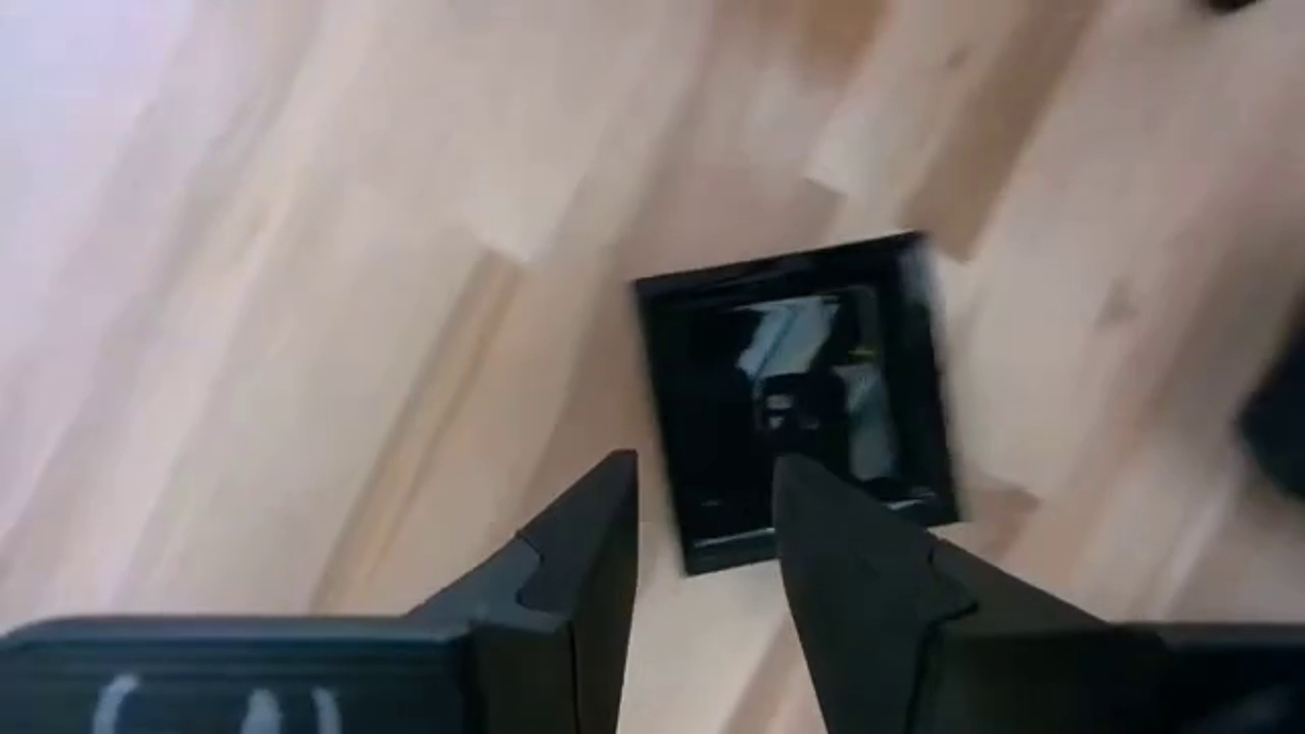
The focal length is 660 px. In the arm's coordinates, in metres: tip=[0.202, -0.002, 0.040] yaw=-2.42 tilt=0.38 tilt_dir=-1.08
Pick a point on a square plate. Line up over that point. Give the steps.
Square plate: pixel (800, 398)
Spot straight below the gripper: (689, 462)
Offset right in the picture ≈ 0.025 m
Offset up in the picture ≈ 0.014 m
Picture right, in the arm's axes = (cos(yaw), sin(yaw)) = (cos(-2.42), sin(-2.42)) = (-0.751, -0.661)
Picture up, in the arm's axes = (-sin(yaw), cos(yaw)) = (0.661, -0.751)
Move = offset right × picture right + offset up × picture up = 0.025 × (-0.751, -0.661) + 0.014 × (0.661, -0.751) = (-0.010, -0.027) m
New position = tip + move = (0.202, -0.002) + (-0.010, -0.027) = (0.192, -0.029) m
Length of the move = √((-0.010)² + (-0.027)²) = 0.029 m
Lined up already (within 0.02 m)? 0.029 ≥ 0.02, so no
